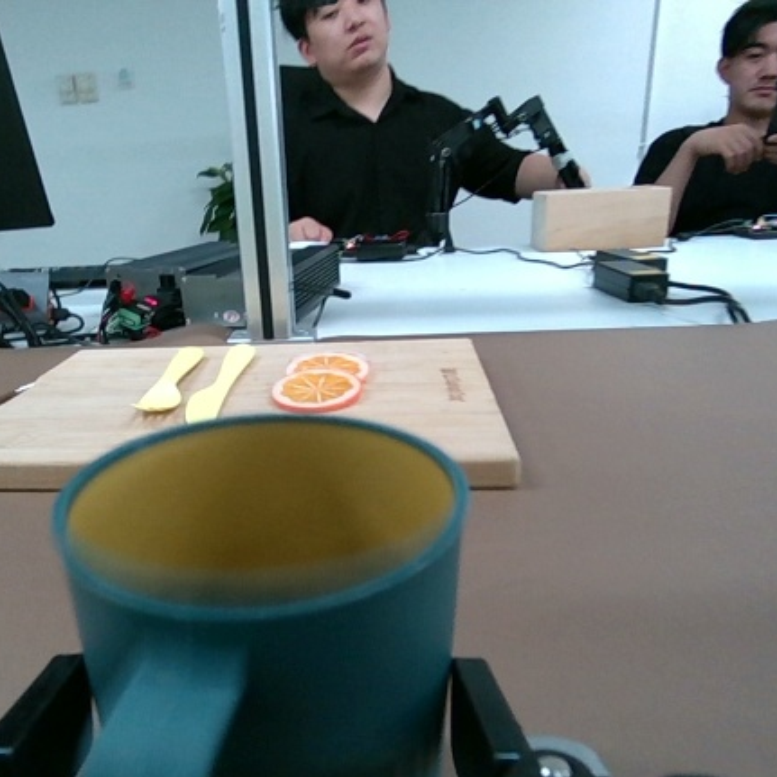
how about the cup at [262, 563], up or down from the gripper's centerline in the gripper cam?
up
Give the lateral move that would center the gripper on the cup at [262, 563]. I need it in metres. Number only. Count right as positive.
-0.003
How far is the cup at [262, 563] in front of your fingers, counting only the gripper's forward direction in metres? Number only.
0.015
